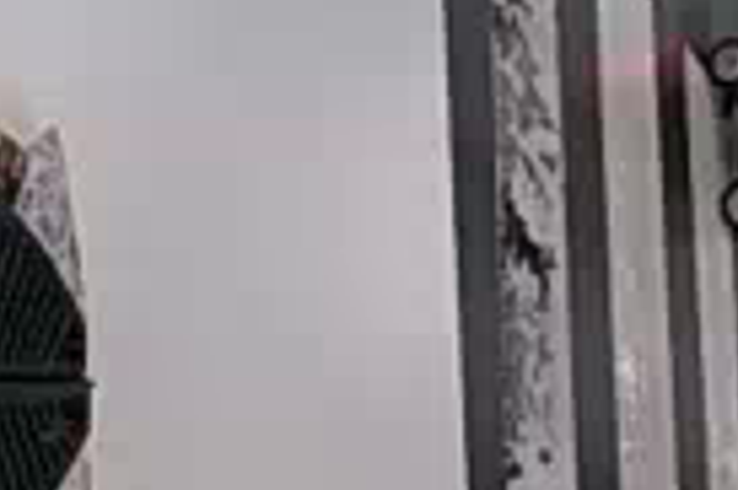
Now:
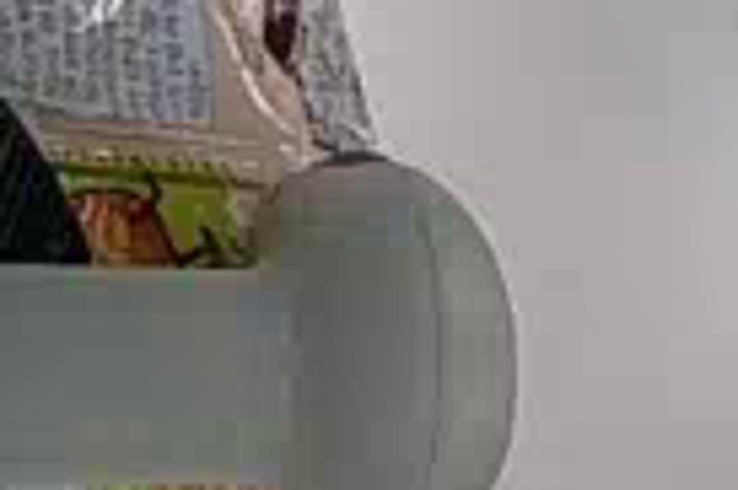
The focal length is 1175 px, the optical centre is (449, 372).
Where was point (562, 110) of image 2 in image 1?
[258, 167]
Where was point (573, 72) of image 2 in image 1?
[272, 129]
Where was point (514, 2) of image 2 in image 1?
[220, 53]
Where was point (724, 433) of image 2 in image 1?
out of view
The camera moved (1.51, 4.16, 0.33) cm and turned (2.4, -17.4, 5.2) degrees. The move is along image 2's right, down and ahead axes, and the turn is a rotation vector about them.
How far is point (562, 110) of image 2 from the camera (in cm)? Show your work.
Match in image 1: (258, 167)
Lens distortion: small
Corrected for the turn = (258, 167) rotated by (-2.4, 17.4, -5.2) degrees = (602, 220)
Disparity in y = 220 - 110 = 110 px
Pixels from centre = 220 - 372 = -152 px
Depth = (focal length · move down - pixels from centre · move ahead) / disparity = (1175 · 4.16 - (-152) · 0.33) / 110 = (4888 - (-50.16)) / 110 = 4938.16 / 110 = 44.9 cm
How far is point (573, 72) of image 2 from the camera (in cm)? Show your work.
Match in image 1: (272, 129)
Lens distortion: small
Corrected for the turn = (272, 129) rotated by (-2.4, 17.4, -5.2) degrees = (612, 181)
Disparity in y = 181 - 72 = 109 px
Pixels from centre = 181 - 372 = -191 px
Depth = (focal length · move down - pixels from centre · move ahead) / disparity = (1175 · 4.16 - (-191) · 0.33) / 109 = (4888 - (-63.03)) / 109 = 4951.03 / 109 = 45.4 cm
